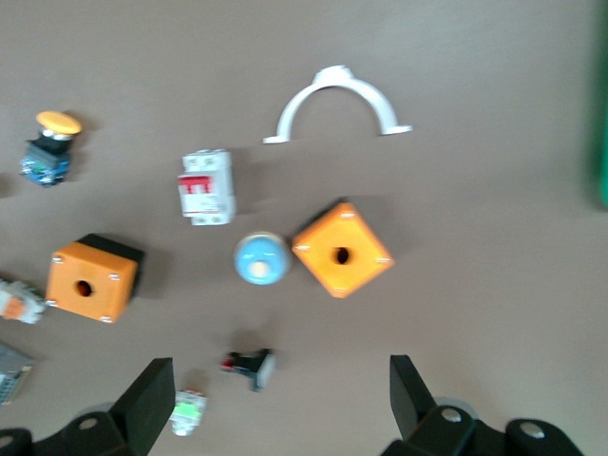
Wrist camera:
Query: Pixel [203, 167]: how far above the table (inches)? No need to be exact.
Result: 2 in
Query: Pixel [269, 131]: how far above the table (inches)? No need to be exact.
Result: 0 in
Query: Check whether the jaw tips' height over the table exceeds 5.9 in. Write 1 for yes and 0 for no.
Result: 1
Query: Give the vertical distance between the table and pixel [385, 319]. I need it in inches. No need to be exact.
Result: 0 in
